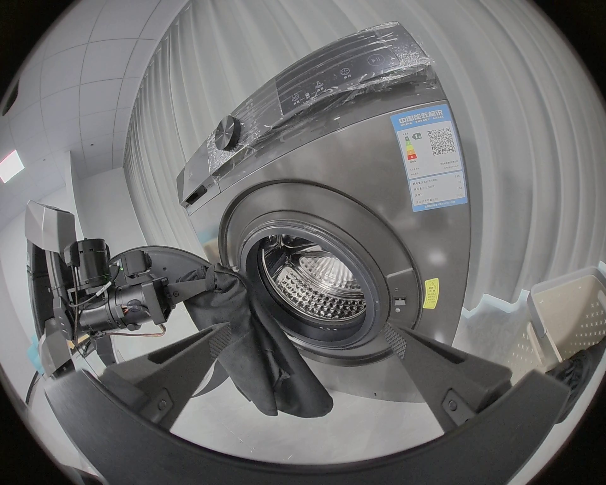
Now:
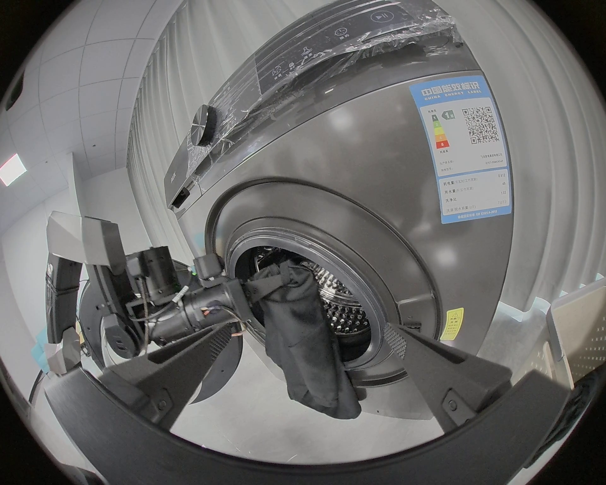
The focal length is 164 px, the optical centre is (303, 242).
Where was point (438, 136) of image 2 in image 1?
[409, 151]
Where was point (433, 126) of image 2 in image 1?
[406, 144]
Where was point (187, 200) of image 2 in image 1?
[203, 197]
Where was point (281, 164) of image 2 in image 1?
[294, 169]
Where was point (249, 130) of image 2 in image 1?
[271, 141]
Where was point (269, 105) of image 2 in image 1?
[289, 124]
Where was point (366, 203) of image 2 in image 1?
[359, 198]
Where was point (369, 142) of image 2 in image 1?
[361, 155]
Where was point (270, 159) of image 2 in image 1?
[286, 165]
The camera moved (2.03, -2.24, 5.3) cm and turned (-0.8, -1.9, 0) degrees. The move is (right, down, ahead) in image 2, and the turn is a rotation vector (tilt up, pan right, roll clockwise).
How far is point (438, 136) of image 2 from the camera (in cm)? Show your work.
In image 1: (409, 151)
Lens distortion: too large to triangulate
Depth by eye ≈ 8.5 cm
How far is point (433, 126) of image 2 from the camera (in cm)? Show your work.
In image 1: (406, 144)
Lens distortion: too large to triangulate
Depth by eye ≈ 8.3 cm
